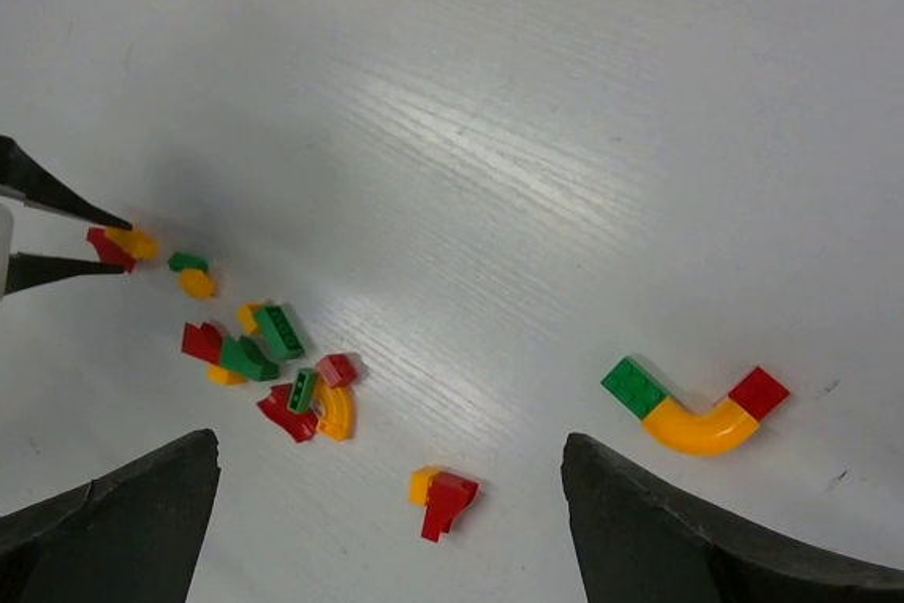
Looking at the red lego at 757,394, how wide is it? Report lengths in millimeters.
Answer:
17 mm
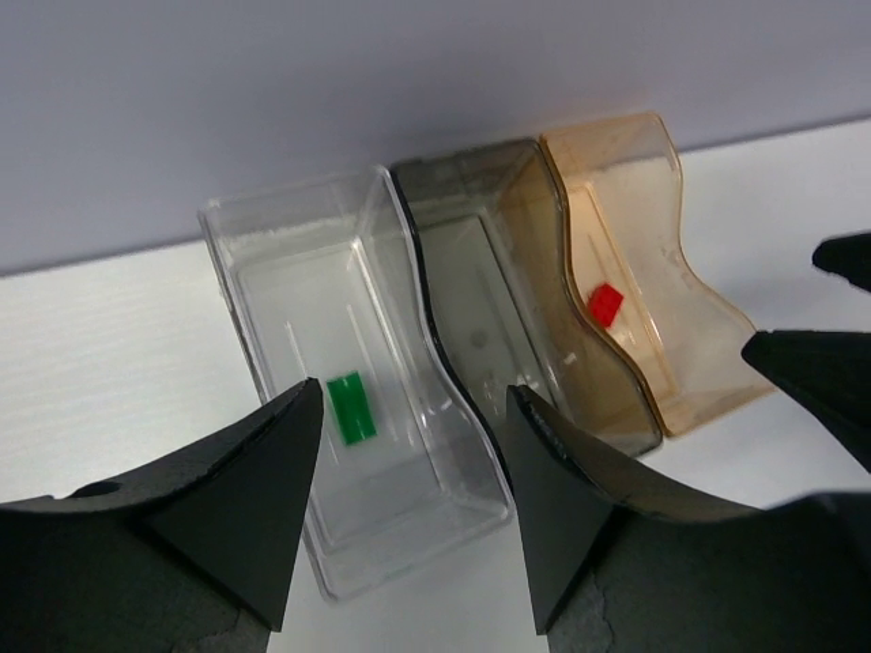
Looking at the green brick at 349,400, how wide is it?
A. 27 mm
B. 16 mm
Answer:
B
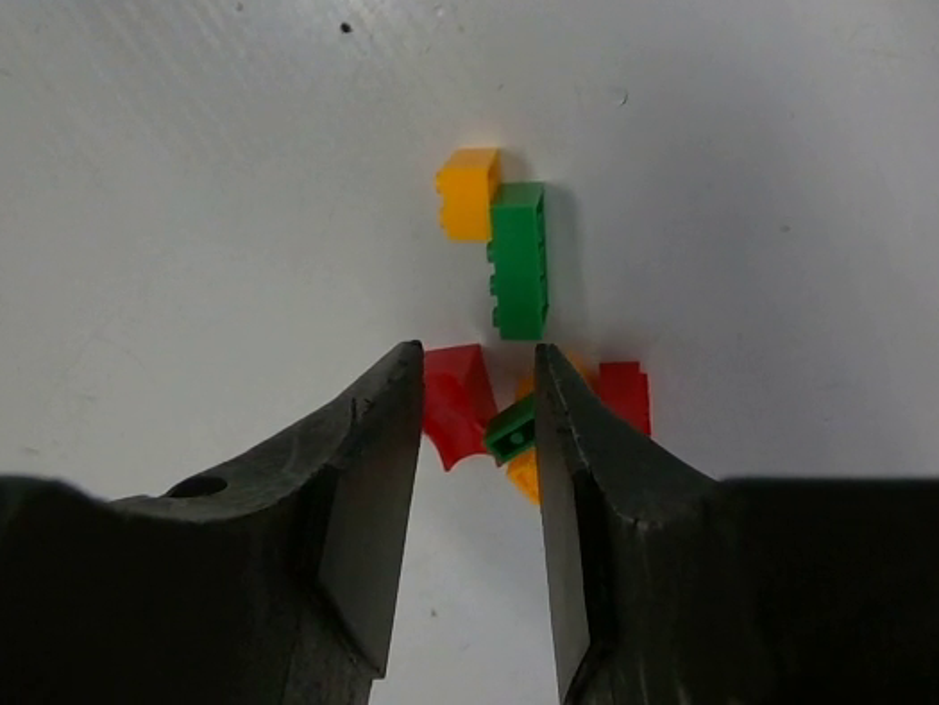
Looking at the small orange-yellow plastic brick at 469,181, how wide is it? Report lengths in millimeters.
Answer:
11 mm
